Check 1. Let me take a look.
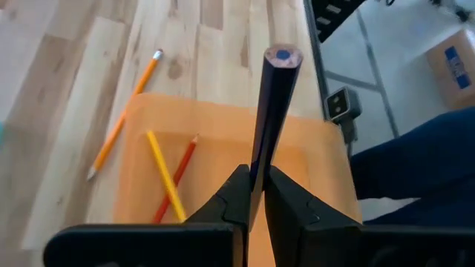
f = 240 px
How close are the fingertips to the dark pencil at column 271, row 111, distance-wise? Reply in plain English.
My estimate: 5.0 centimeters.
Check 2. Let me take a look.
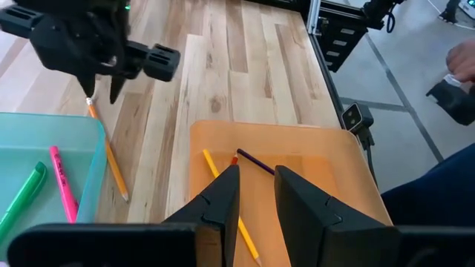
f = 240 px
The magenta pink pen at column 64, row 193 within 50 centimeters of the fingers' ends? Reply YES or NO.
YES.
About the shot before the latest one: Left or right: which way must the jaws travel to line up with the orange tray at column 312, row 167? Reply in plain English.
The answer is right.
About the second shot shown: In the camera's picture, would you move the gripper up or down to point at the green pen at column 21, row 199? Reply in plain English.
Down from the camera's view.
